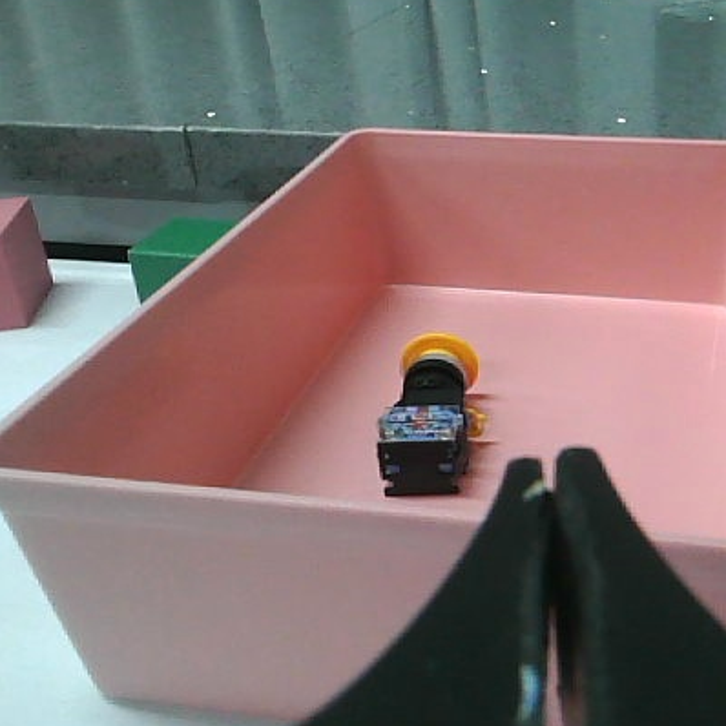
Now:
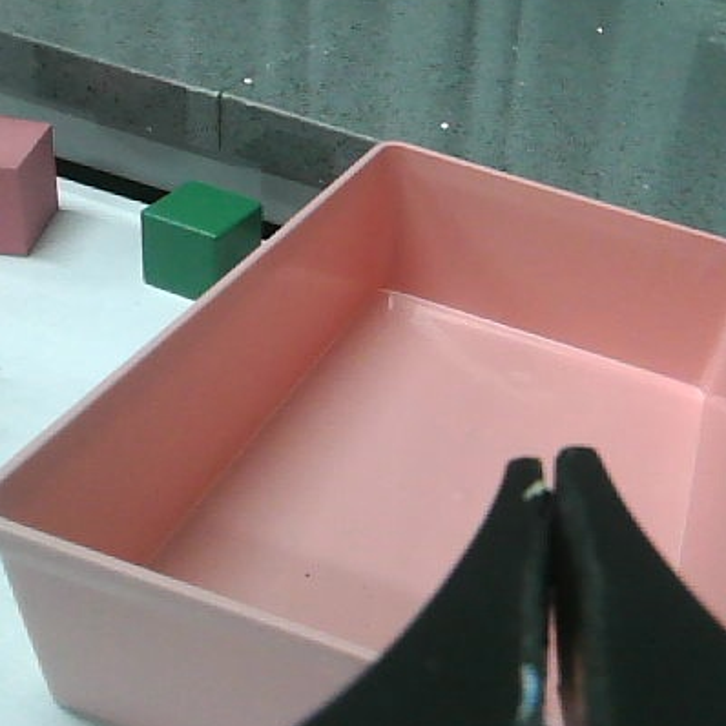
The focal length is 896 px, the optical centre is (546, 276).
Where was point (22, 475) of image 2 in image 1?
[15, 435]
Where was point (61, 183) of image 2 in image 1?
[52, 262]
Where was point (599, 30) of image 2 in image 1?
[552, 23]
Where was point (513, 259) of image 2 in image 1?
[504, 219]
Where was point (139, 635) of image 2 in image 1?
[163, 570]
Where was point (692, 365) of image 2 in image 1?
[708, 285]
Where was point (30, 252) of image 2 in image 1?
[29, 323]
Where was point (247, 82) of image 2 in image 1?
[210, 115]
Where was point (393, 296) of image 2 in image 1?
[394, 290]
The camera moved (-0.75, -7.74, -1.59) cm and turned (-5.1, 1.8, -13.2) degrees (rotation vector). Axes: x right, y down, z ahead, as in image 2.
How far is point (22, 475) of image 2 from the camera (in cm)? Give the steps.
Same point in image 1: (15, 435)
Lens distortion: small
Corrected for the turn = (15, 435) rotated by (5.1, -1.8, 13.2) degrees = (-34, 227)
Parallax in y = 227 - 475 = -248 px
Pixels from centre = 227 - 276 = -49 px
Depth = (focal length * move down - pixels from centre * move ahead) / parallax = (896 * (-7.74) - (-49) * (-1.59)) / (-248) = (-6935.04 - 77.91) / (-248) = -7012.95 / (-248) = 28.3 cm
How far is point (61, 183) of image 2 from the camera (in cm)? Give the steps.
Same point in image 1: (52, 262)
Lens distortion: small
Corrected for the turn = (52, 262) rotated by (5.1, -1.8, 13.2) degrees = (35, 62)
Parallax in y = 62 - 183 = -121 px
Pixels from centre = 62 - 276 = -214 px
Depth = (focal length * move down - pixels from centre * move ahead) / parallax = (896 * (-7.74) - (-214) * (-1.59)) / (-121) = (-6935.04 - 340.26) / (-121) = -7275.3 / (-121) = 60.1 cm
